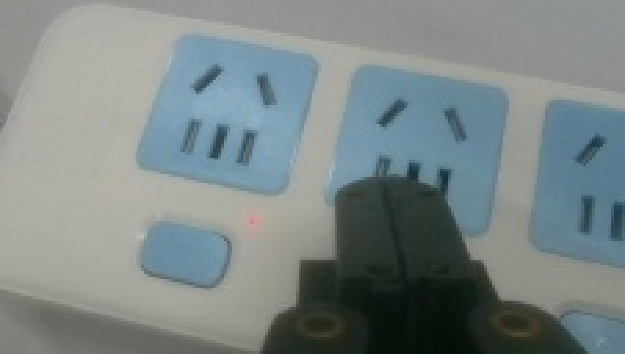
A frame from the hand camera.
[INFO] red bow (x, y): No red bow in this image
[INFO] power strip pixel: (311, 217)
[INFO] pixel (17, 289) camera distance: 4.9 inches
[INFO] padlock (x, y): No padlock in view
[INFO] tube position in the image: Not in the image
